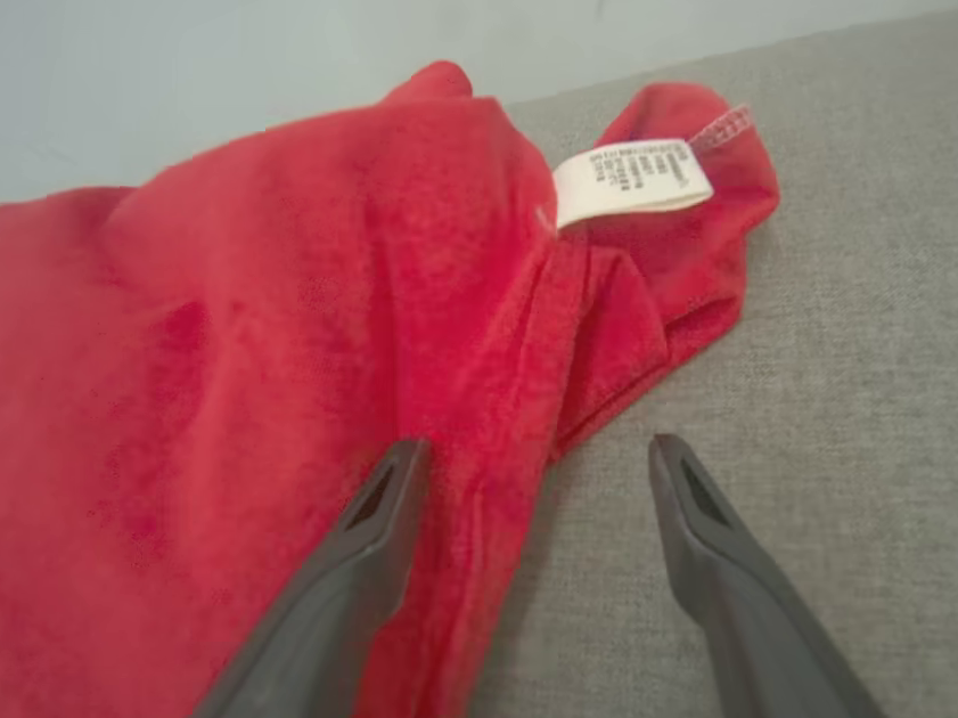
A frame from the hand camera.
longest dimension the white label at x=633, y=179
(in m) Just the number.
0.033
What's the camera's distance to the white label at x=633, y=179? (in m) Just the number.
0.119
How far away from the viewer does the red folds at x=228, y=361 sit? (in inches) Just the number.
4.1
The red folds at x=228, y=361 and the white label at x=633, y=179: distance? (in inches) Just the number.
3.5
